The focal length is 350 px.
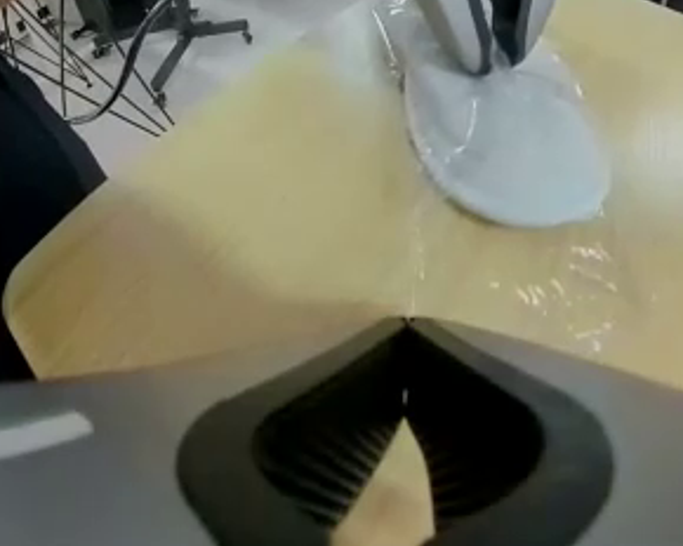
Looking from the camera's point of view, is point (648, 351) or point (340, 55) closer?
point (648, 351)

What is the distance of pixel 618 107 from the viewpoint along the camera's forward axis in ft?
0.591

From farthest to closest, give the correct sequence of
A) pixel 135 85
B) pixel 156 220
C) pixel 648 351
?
pixel 135 85 → pixel 156 220 → pixel 648 351

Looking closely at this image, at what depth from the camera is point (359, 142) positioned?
0.598 ft

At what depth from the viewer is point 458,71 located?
159mm

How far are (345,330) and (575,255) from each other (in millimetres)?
106

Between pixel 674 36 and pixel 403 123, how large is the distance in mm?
353

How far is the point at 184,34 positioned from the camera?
1446 mm

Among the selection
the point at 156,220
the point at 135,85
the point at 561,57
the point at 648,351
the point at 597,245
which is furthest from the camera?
the point at 135,85

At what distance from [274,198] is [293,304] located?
5.4cm

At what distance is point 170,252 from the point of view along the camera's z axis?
164mm

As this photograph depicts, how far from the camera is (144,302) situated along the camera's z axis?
155mm

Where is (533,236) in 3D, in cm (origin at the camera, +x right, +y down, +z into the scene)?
(8.7, -1.3, 15.0)

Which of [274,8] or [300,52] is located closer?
[300,52]

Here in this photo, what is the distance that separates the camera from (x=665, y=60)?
0.201m

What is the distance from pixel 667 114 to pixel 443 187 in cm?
19.5

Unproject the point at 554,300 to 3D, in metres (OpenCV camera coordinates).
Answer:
(0.087, 0.016, 0.137)

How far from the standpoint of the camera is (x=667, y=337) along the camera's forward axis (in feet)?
0.401

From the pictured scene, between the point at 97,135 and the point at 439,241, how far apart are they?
68.76 inches

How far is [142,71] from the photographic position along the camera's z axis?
4.839 ft

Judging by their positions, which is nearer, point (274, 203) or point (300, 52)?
point (274, 203)

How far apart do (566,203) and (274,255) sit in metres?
0.138

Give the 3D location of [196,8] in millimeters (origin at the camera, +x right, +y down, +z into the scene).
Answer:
(-930, -1445, 1659)
